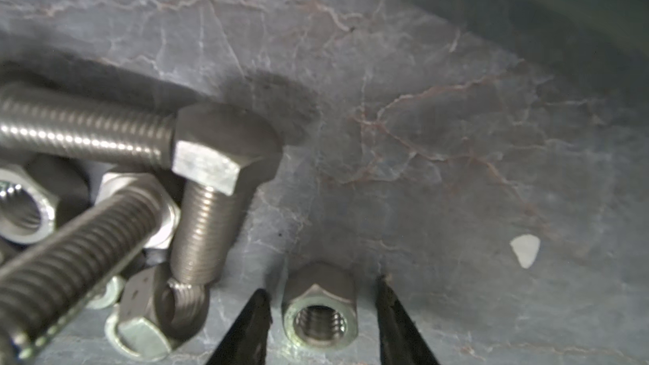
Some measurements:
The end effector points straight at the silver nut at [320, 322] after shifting 0.1 cm to the right and 0.7 cm down.
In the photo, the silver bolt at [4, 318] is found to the left of the gripper.
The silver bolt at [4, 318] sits 4.6 cm from the camera.
